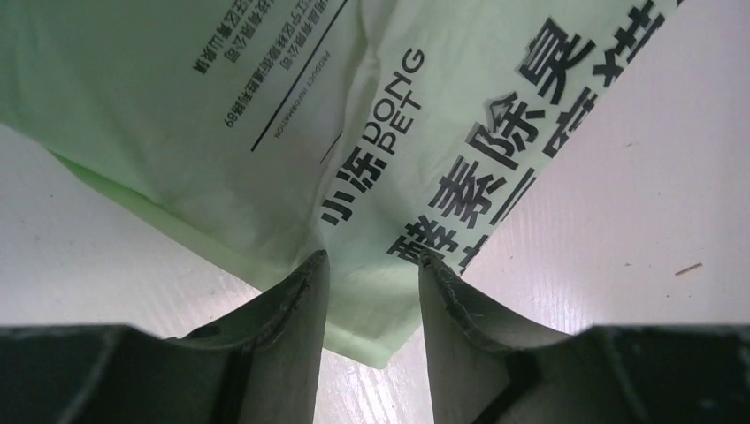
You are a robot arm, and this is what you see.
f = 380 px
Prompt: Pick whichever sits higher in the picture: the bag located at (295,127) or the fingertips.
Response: the bag located at (295,127)

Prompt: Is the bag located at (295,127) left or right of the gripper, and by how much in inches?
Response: left: 1.0

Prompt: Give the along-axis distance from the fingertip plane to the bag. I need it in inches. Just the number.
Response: 0.8

